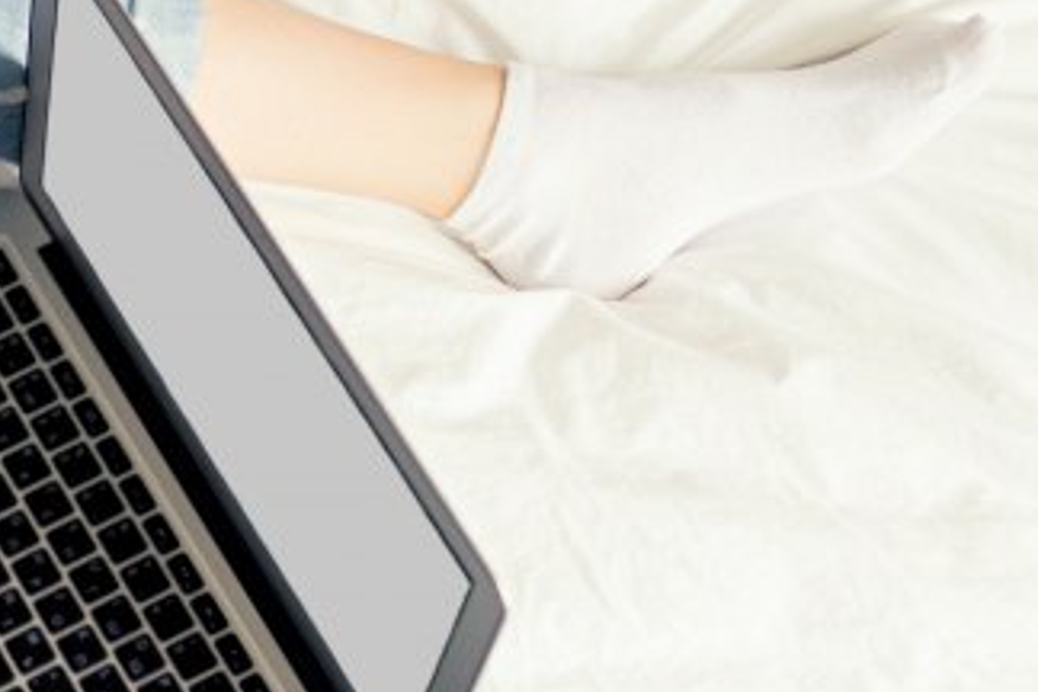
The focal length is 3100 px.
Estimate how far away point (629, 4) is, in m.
1.501
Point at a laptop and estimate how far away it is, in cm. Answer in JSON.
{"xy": [65, 536], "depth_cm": 132.6}
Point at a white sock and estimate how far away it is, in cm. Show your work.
Location: (696, 152)
Opposite edges: (446, 222), (991, 62)
Size in the image = √((991 - 446)² + (222 - 62)²) = 568 px
Actual size ≈ 26.3 cm
Depth = focal length · actual size / size in the image = 3100 · 26.3 / 568 = 143.5 cm
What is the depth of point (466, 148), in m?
1.429
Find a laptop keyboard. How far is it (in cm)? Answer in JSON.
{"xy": [56, 581], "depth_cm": 131.9}
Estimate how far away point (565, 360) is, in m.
1.401
